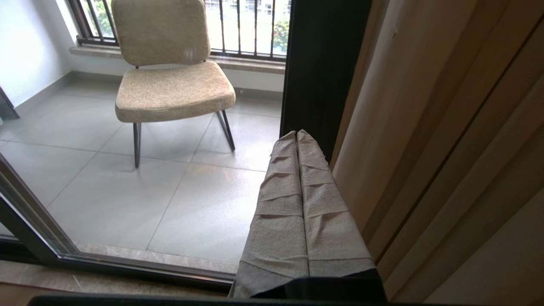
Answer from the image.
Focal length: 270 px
what depth is the curtains @ column 425, row 140 at
Measure in centimetres. Digits only.
Answer:
31
how far away is the point at column 382, row 190 from the camera in this shot
Measure in centimetres. Digits only.
Answer:
36
Would you say the point at column 210, row 179 lies more than 270 cm from where the camera is? Answer yes or no.
Answer:
No.
At what distance from the camera does the point at column 499, row 43 appear? Measure in centimetres. Digits only.
Answer:
23
Does the point at column 190, row 82 fall at a range of less than 70 cm from the camera? Answer yes or no.
Answer:
No.
